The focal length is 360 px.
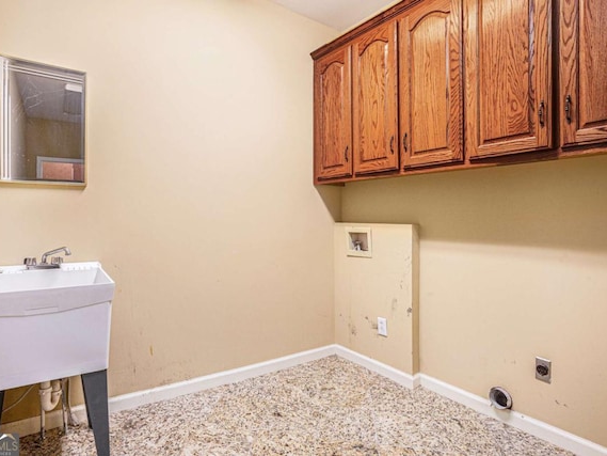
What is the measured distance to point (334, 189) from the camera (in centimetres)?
280

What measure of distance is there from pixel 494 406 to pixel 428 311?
579 millimetres

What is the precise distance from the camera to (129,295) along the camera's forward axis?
1940 millimetres

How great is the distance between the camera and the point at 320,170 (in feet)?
8.55

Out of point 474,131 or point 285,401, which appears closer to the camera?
point 474,131

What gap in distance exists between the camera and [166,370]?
2.06 metres

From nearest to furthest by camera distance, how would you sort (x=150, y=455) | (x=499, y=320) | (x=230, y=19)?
(x=150, y=455), (x=499, y=320), (x=230, y=19)

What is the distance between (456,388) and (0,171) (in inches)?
101

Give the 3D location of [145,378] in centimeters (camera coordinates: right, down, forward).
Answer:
(-88, 84, 199)

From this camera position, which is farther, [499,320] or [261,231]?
[261,231]

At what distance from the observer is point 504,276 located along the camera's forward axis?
189 cm

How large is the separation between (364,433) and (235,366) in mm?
921

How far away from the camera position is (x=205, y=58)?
215cm

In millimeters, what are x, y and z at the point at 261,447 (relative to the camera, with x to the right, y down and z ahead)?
(-190, 997, 1633)

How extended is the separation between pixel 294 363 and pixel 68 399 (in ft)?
4.48

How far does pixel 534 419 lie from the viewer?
1.77m

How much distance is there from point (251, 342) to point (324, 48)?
6.75ft

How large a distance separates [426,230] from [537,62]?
105cm

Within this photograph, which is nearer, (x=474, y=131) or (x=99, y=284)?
(x=99, y=284)

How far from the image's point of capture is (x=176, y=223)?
2.08 metres

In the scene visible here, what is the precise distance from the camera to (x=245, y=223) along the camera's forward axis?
2343 millimetres

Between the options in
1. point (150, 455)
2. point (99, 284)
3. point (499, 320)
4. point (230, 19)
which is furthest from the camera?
point (230, 19)

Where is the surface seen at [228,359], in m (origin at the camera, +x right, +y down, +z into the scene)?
(-0.48, 0.83, 2.28)
